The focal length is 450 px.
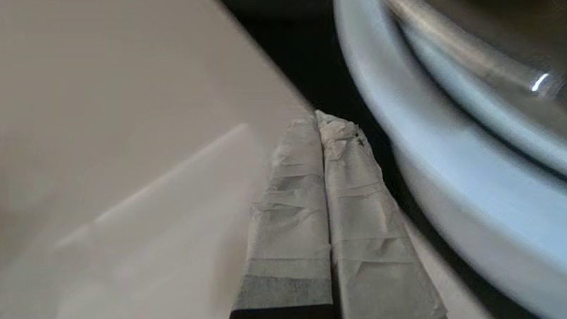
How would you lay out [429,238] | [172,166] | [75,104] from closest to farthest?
[429,238] < [172,166] < [75,104]

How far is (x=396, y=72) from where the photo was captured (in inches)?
7.32

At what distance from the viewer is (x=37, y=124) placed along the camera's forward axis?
41.6 cm

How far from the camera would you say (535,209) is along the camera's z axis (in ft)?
0.484

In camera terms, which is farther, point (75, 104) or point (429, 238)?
point (75, 104)

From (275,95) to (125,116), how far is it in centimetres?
13.7

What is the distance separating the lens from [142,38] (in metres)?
0.430

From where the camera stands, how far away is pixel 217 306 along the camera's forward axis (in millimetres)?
276

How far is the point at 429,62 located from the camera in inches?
7.28

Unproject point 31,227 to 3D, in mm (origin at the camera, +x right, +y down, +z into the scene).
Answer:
(-201, 54, 356)

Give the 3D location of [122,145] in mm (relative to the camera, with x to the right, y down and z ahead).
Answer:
(-133, -11, 368)

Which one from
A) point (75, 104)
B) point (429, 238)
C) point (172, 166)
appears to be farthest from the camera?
point (75, 104)

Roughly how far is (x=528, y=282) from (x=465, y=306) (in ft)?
0.145

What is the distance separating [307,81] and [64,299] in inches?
9.17

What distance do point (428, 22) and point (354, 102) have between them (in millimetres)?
197

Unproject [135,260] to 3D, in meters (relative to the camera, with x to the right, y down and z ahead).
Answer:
(-0.103, 0.069, 0.310)

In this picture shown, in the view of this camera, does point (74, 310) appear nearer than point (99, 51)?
Yes

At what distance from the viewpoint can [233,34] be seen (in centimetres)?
39.0

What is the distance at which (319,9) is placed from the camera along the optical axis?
378mm

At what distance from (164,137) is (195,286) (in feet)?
0.418

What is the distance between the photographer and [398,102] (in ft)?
0.590

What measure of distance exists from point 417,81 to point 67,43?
1.349ft

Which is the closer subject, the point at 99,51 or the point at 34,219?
the point at 34,219
